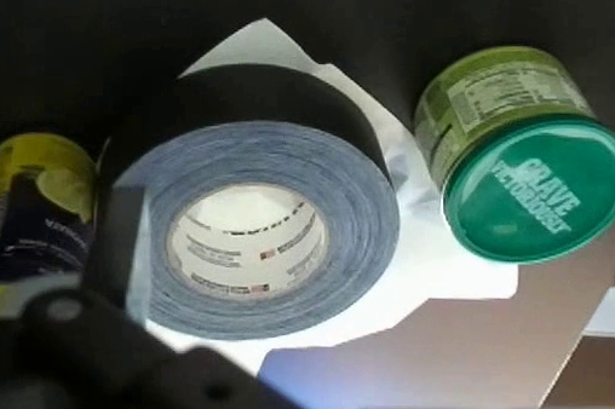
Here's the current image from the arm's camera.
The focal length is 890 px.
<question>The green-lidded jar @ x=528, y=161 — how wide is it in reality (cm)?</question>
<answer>roughly 7.7 centimeters</answer>
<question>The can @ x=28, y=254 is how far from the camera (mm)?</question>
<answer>I'd estimate 381 millimeters.</answer>
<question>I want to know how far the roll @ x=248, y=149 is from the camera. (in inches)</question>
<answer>Its depth is about 16.0 inches.</answer>
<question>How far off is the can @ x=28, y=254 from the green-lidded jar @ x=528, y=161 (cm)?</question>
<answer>22.0 centimeters</answer>
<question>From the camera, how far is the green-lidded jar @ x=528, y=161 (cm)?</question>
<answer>It's 38.7 centimeters away.</answer>
